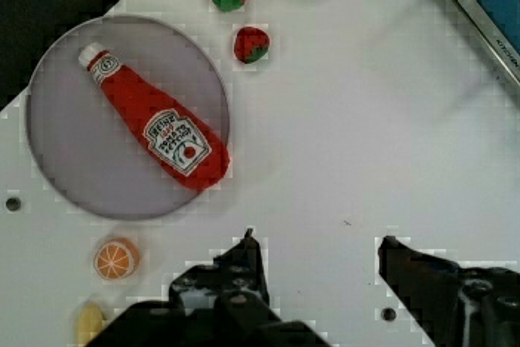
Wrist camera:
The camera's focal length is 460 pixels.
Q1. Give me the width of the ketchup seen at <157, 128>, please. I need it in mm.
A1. 56

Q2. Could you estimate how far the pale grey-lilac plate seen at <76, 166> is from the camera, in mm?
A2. 538

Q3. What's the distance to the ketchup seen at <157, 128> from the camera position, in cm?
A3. 49.6

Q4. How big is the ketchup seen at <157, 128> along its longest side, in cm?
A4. 21.1

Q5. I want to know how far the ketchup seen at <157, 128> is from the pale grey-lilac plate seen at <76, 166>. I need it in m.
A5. 0.118

